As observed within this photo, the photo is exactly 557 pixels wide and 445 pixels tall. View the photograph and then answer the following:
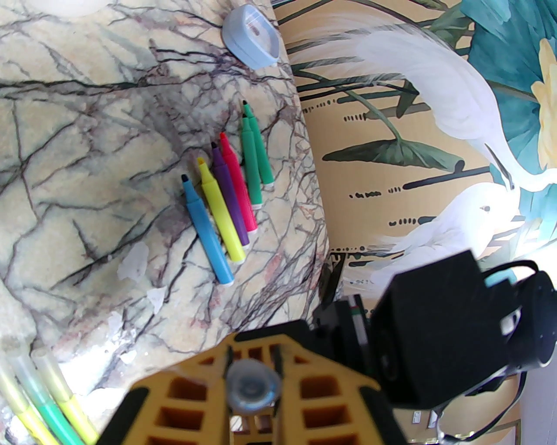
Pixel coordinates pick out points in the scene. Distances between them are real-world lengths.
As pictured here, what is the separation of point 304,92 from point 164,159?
19.98 inches

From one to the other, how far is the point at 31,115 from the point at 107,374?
18.4 cm

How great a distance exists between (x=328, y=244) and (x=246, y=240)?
0.417 metres

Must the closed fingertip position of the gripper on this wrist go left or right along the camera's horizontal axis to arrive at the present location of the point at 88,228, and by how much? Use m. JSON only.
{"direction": "left", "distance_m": 0.104}

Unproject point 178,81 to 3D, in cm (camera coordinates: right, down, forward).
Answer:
(-7.4, -13.1, 26.1)

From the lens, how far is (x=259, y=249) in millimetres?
379

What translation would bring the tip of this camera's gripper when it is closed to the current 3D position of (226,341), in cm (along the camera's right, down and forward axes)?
(-0.8, 1.9, 4.4)

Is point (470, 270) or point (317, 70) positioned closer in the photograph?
point (470, 270)

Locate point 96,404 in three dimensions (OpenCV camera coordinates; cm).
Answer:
(-11.2, 13.7, 14.8)

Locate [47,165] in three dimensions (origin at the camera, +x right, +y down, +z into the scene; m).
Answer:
(-0.128, -0.030, 0.144)

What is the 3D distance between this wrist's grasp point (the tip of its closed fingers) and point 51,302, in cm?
12.8

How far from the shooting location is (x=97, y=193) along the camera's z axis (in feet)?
0.590

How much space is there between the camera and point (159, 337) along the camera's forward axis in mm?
215

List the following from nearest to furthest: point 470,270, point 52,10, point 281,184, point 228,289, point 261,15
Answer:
point 470,270
point 52,10
point 228,289
point 261,15
point 281,184

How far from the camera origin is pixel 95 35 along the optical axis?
0.557 feet

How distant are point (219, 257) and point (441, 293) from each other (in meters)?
0.232

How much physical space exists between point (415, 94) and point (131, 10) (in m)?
0.595

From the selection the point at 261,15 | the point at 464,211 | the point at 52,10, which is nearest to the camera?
the point at 52,10

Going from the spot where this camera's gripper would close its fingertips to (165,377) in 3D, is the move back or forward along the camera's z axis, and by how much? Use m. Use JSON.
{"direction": "back", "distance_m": 0.026}

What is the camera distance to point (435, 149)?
56.4 centimetres

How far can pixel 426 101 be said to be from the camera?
531mm

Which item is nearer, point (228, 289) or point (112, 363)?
point (112, 363)

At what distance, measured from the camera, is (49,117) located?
144 mm

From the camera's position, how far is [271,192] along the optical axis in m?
0.424

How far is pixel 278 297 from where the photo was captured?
0.420m

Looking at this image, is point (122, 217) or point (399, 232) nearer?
point (122, 217)

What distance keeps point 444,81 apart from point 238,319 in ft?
2.112
